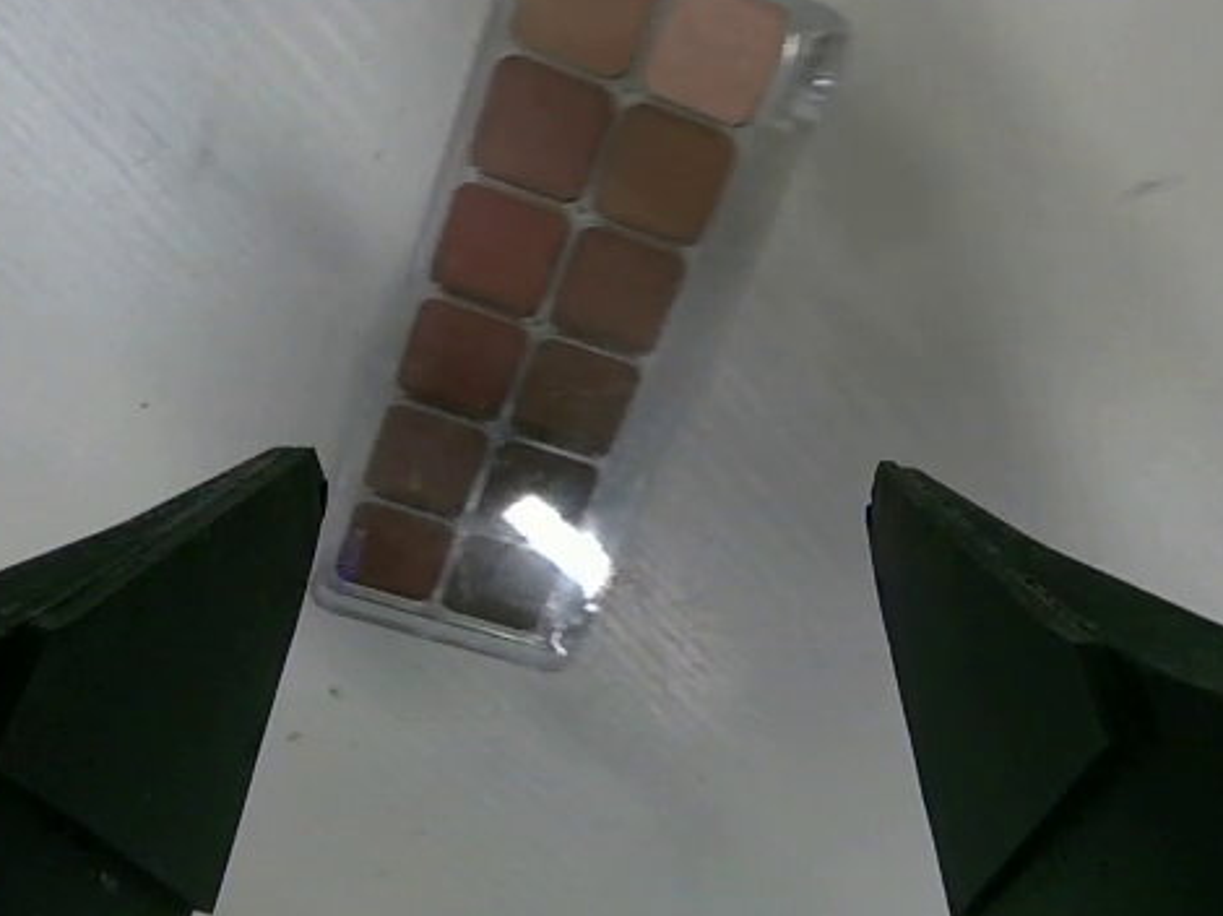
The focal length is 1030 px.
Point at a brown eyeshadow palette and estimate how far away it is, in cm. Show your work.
Pixel: (649, 84)
Opposite edges: (423, 246), (714, 343)
Span in pixels = sqrt((714 - 423)^2 + (343 - 246)^2) = 307 px
True span: about 5.3 cm
Distance = focal length * true span / span in pixels = 1030 * 5.3 / 307 = 17.8 cm
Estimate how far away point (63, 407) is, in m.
0.184
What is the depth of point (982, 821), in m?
0.101
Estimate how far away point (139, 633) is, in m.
0.097
